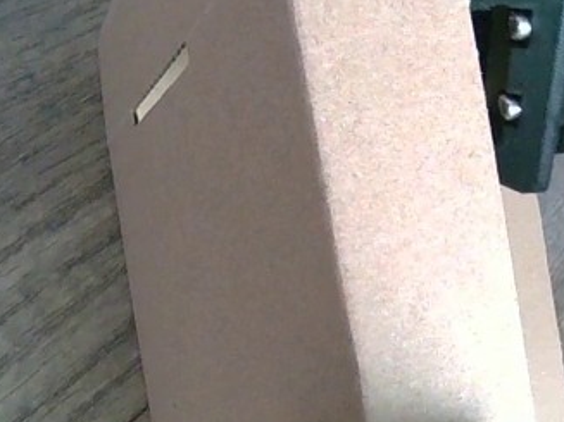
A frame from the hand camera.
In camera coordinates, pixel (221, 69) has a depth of 0.11 m.
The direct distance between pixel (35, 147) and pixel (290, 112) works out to 0.13 m.
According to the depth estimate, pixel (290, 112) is 0.09 m from the camera.
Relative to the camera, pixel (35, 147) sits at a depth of 0.20 m.
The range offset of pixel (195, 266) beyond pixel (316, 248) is 0.05 m.
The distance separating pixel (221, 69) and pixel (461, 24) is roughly 0.04 m.
